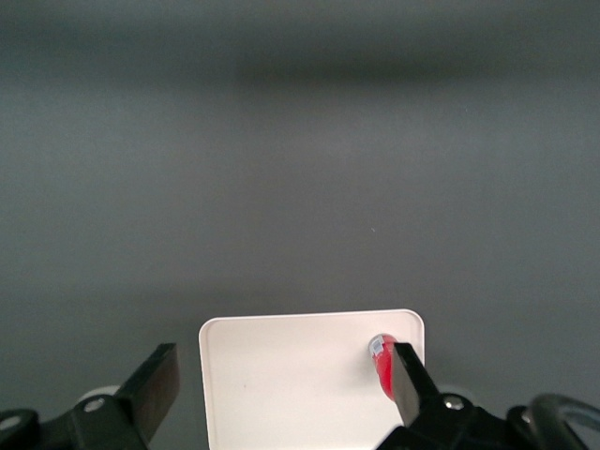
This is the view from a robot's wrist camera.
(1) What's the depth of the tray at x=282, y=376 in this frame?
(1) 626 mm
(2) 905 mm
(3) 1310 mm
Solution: (1)
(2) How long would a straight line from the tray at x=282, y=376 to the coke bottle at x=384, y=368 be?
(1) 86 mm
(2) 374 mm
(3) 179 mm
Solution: (3)
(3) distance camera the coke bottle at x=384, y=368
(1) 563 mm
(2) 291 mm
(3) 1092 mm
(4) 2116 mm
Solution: (1)
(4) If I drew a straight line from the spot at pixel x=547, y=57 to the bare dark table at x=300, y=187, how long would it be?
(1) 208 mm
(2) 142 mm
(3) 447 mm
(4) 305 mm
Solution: (3)
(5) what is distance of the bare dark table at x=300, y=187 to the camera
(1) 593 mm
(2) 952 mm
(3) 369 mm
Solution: (1)
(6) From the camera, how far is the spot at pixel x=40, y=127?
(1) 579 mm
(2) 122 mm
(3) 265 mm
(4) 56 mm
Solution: (1)
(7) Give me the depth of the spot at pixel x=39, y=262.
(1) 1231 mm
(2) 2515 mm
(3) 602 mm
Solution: (3)
